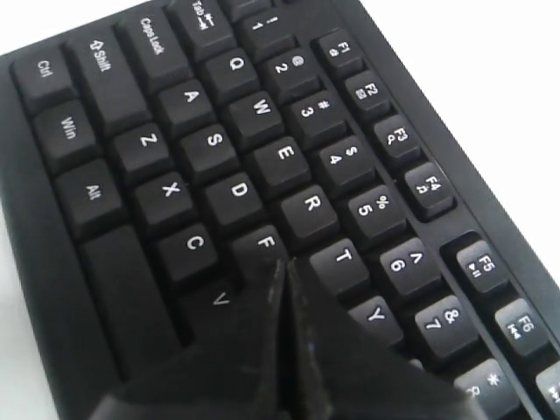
I want to know how far pixel (x=435, y=358) is from the camera.
11.9 cm
I want to know how far pixel (x=124, y=229) is from the camera.
12.9 cm
I want to know how far pixel (x=263, y=279) is from the camera.
10.1 cm
I want to know how far pixel (x=136, y=159) is from the camera.
13.6 cm
